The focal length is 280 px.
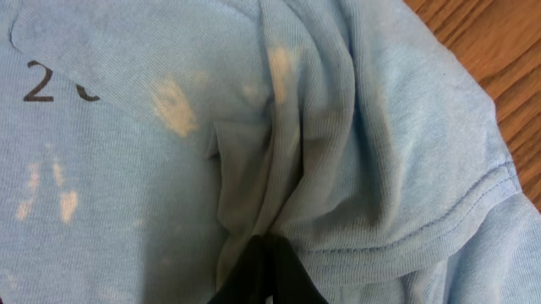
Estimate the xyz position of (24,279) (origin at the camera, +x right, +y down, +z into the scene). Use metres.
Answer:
(-0.083, 0.044, 0.092)

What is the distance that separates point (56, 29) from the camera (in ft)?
0.301

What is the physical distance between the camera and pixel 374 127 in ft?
0.323

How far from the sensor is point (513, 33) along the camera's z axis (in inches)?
5.10

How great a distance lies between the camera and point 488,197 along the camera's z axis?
0.111m

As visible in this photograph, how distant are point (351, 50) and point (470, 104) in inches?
2.36

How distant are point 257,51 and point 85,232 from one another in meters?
0.089

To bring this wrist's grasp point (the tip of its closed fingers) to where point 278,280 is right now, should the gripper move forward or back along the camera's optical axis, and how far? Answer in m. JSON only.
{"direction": "back", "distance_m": 0.031}

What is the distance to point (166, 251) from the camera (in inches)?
3.96

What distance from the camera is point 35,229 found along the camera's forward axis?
93mm

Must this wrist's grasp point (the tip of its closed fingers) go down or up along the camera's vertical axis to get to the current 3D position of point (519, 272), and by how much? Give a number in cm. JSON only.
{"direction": "down", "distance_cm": 1.9}

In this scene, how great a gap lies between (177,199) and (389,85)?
0.089m

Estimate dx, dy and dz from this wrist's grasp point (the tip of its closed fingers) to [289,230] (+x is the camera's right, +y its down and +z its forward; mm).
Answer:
(8, -6, 3)

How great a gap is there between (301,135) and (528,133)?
0.389 ft

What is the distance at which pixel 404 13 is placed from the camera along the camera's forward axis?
11.3 cm

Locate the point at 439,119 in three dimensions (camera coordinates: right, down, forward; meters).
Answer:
(0.067, -0.012, 0.107)

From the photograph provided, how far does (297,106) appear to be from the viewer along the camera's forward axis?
10.0cm

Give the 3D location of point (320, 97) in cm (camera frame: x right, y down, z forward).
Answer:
(1.9, -1.9, 9.9)

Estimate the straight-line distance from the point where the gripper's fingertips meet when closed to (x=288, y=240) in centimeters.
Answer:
0.9

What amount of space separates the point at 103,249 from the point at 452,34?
17.2 centimetres

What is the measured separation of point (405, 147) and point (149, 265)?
10.4 centimetres

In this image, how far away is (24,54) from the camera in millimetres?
92
